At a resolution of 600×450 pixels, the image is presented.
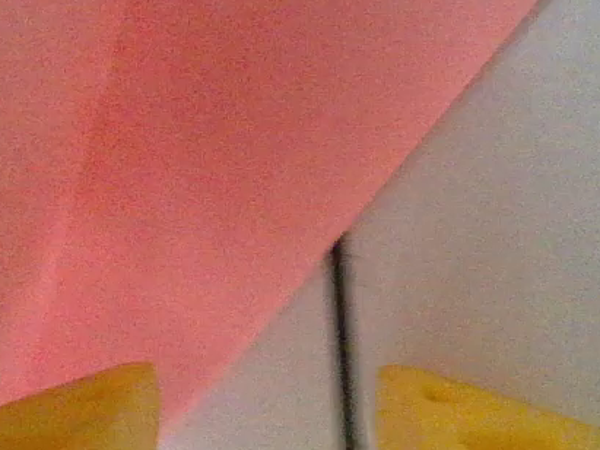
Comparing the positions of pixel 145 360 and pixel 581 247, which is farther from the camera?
pixel 145 360

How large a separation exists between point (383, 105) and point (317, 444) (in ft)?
0.202

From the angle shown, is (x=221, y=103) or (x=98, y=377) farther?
(x=221, y=103)

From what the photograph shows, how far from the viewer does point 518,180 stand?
0.092 m

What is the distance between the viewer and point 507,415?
0.076 m

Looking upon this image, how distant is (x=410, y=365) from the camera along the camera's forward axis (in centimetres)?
9.1

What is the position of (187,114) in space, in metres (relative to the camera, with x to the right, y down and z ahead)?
(-0.023, -0.023, 0.117)

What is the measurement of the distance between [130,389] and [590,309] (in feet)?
0.218

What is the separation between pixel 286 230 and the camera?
0.110 meters

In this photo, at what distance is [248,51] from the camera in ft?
0.368

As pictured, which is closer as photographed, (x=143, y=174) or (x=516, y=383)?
(x=516, y=383)

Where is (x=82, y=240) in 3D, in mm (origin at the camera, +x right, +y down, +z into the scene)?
(-49, 3, 128)

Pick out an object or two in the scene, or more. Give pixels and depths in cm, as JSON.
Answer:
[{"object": "pink paper", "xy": [229, 91], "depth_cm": 11.4}]

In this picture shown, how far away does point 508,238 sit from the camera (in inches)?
3.64

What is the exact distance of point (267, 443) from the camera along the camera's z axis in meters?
0.112

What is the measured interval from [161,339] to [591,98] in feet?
0.300

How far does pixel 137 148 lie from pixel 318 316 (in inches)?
2.06

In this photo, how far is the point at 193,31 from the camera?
11.5cm
